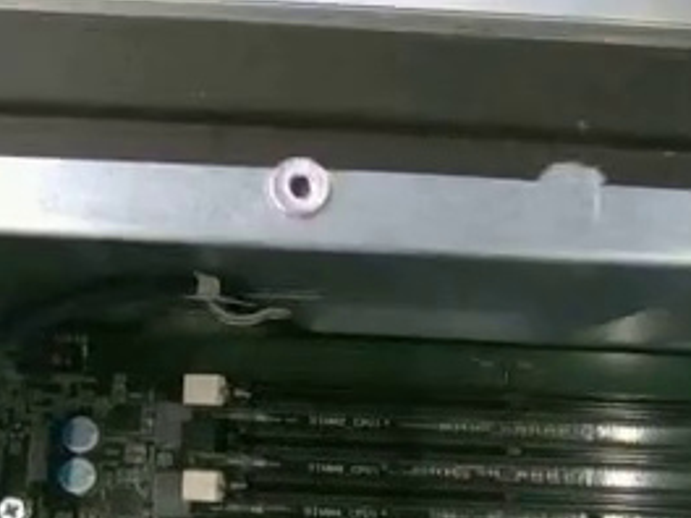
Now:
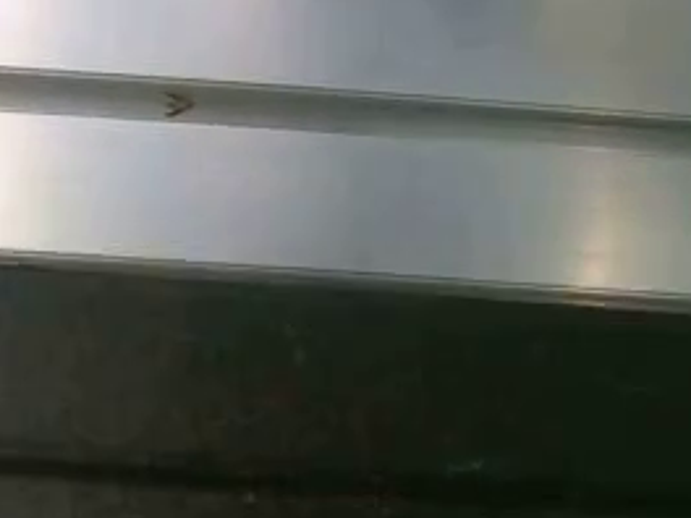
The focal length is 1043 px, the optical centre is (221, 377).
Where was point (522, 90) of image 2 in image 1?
out of view
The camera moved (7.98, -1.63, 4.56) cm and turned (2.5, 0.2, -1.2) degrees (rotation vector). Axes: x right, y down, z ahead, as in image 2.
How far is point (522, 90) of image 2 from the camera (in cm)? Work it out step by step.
In image 1: out of view, so can't triangulate
Estimated depth ≈ 22.7 cm
